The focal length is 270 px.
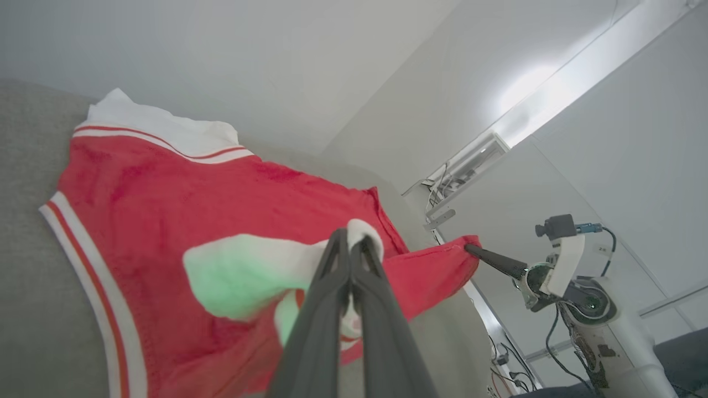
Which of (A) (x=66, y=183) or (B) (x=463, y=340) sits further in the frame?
(B) (x=463, y=340)

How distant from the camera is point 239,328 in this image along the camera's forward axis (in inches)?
7.51

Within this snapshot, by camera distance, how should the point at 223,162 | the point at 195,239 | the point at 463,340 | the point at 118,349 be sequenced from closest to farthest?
the point at 118,349 < the point at 195,239 < the point at 223,162 < the point at 463,340

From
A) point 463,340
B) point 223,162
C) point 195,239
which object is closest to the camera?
point 195,239

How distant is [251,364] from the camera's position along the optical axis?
180mm

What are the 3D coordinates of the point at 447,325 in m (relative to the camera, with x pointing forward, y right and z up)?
(0.422, 0.148, -0.215)

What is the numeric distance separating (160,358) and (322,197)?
0.878 feet

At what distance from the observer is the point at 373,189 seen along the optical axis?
0.53 m

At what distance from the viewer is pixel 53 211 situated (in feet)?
0.54

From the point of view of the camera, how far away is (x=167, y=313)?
6.72 inches

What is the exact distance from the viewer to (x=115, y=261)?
0.17 metres

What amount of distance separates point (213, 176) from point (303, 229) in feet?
0.37

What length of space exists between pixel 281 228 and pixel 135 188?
0.13 m

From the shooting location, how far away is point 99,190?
0.19 m

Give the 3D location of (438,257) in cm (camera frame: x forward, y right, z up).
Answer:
(38.9, 12.3, -9.8)

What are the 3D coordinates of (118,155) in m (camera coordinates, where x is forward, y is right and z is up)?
(0.223, -0.200, 0.029)

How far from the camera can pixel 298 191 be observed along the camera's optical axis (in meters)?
0.37

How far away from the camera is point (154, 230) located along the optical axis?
201 mm

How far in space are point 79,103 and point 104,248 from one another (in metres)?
0.16

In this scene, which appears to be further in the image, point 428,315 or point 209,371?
point 428,315

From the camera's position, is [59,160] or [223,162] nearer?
[59,160]

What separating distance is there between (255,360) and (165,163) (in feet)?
0.63

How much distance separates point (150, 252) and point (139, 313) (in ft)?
0.14
